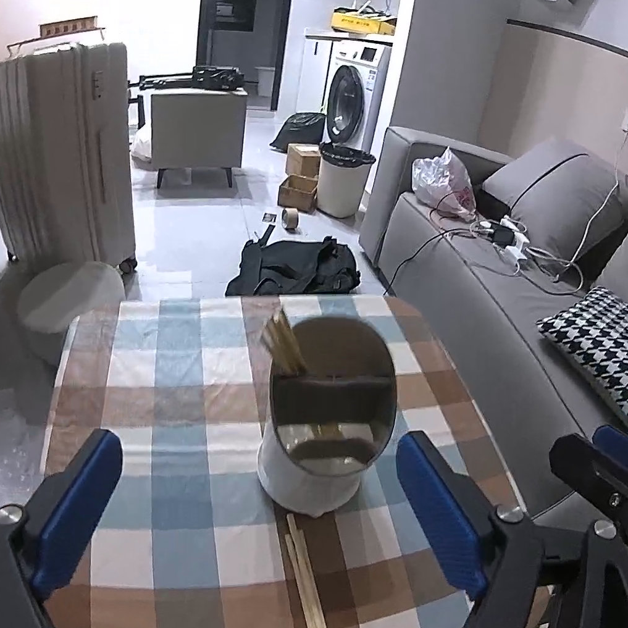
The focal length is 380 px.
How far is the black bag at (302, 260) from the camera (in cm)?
121.3
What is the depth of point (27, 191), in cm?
82.6
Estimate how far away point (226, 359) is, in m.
0.52
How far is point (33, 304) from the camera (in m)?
0.79
